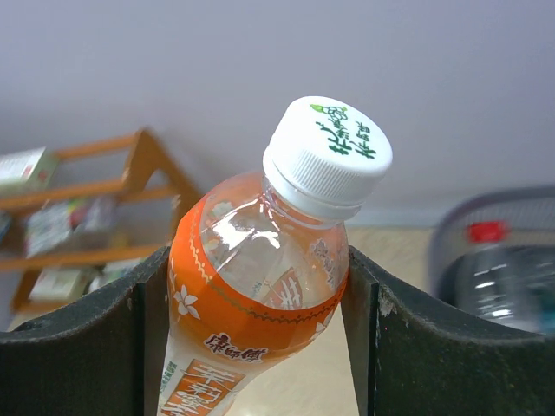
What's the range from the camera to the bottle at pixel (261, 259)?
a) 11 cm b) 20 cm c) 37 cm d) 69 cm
a) 11 cm
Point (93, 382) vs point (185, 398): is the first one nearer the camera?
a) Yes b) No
a) Yes
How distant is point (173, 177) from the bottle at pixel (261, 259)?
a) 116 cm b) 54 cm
b) 54 cm
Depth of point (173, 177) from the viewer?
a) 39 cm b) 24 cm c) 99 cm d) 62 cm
d) 62 cm
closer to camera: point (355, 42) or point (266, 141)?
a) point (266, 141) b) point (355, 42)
b) point (355, 42)
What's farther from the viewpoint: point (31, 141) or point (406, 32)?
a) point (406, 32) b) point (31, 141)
b) point (31, 141)
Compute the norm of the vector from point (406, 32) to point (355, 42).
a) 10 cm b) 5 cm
b) 5 cm
